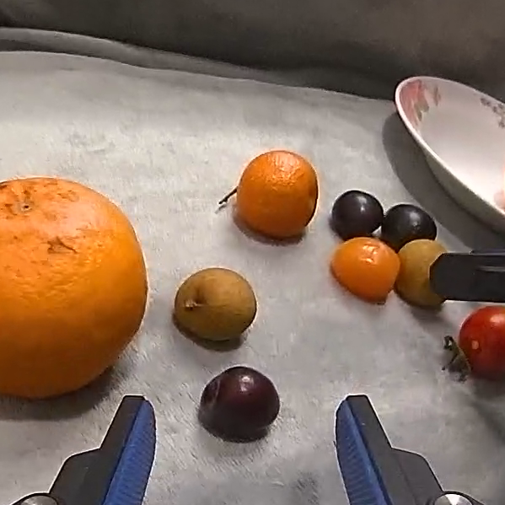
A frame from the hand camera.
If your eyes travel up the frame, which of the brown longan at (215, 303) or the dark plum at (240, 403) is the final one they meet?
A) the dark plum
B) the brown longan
B
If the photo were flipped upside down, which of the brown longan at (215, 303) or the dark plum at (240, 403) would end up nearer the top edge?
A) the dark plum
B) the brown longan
A
